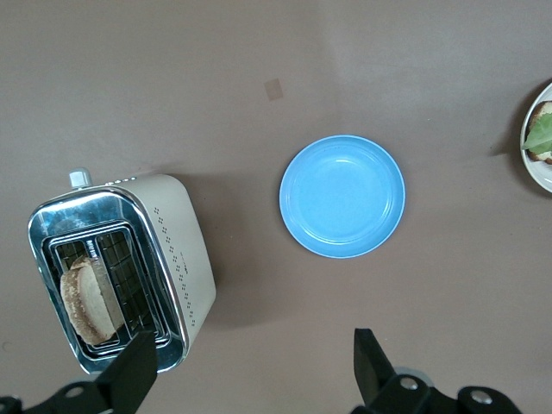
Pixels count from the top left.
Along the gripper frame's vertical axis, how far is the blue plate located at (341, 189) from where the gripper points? 6.3 centimeters up
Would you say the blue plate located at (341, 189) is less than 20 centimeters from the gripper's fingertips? No
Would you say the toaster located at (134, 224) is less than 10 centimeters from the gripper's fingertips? No
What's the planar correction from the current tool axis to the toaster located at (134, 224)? 15.7 centimeters left, 2.6 centimeters up
